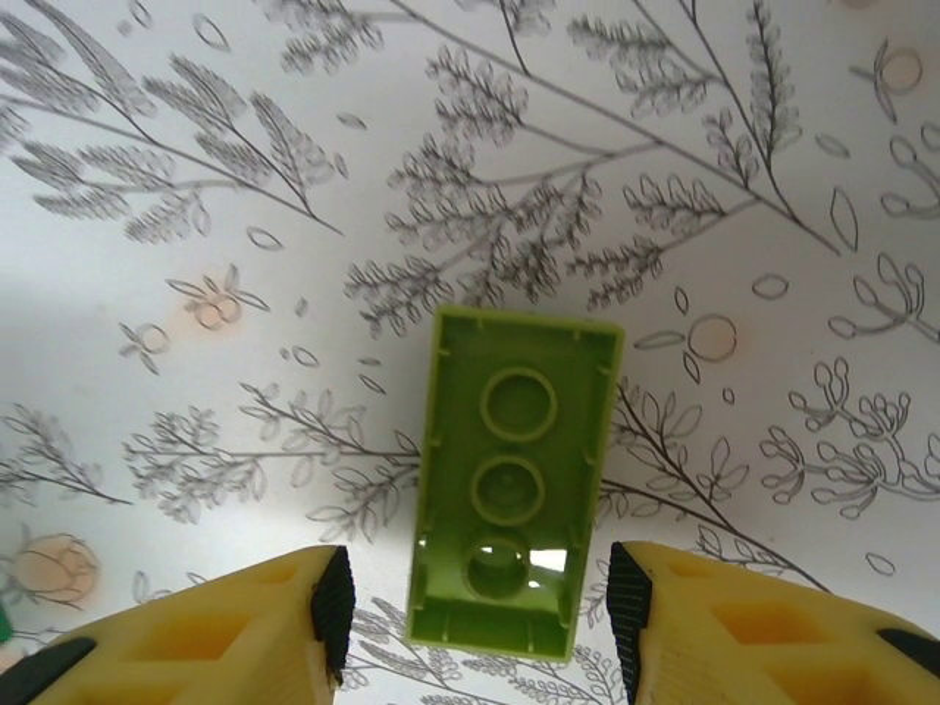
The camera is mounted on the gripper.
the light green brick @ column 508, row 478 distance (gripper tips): 0.016m
